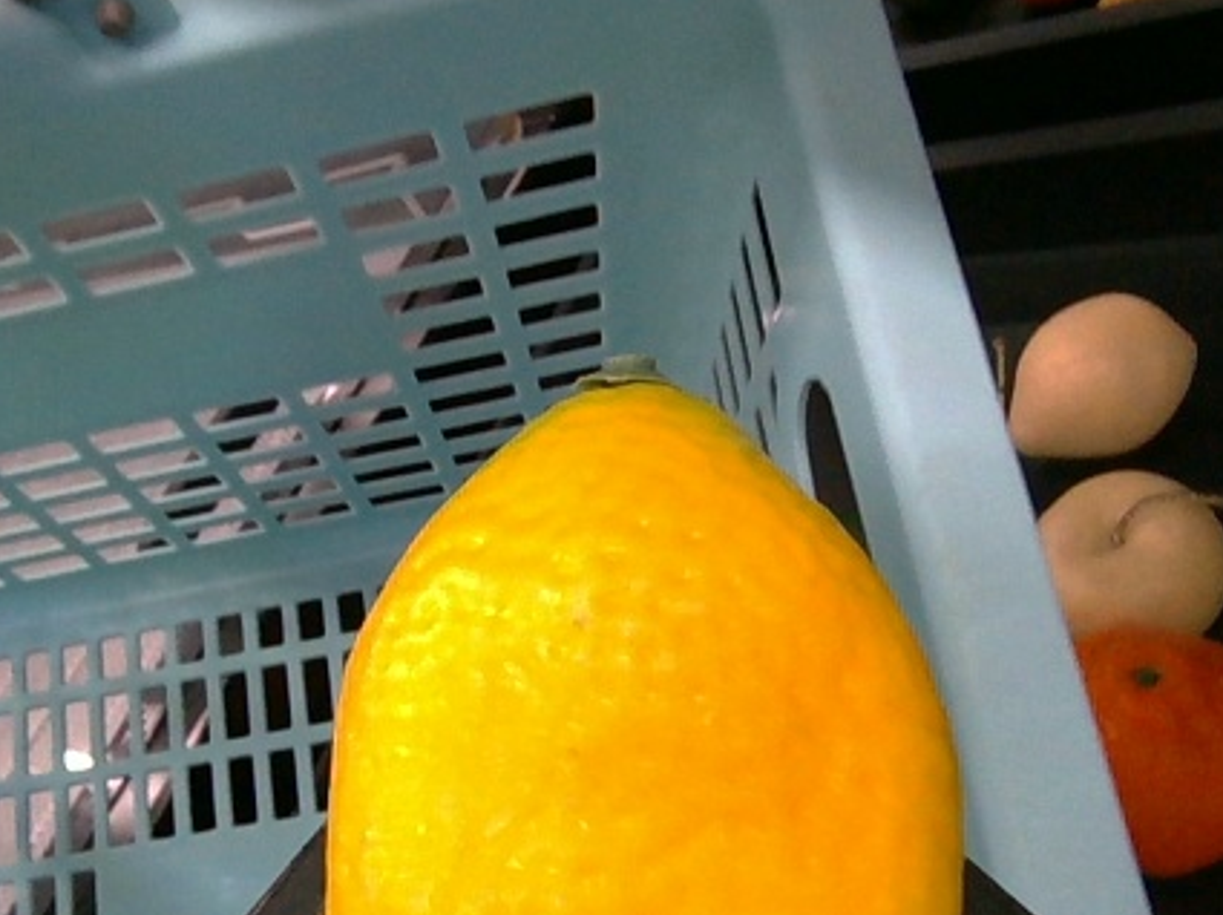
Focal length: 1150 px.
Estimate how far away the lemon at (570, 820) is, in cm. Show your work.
Physical span ~ 4.3 cm
Endpoints: (329, 820), (962, 820)
Span in the image = 962 - 329 = 633 px
Depth = focal length * physical span / span in the image = 1150 * 4.3 / 633 = 7.8 cm
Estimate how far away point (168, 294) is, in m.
0.247
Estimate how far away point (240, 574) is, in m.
0.362
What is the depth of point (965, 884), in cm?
8.0
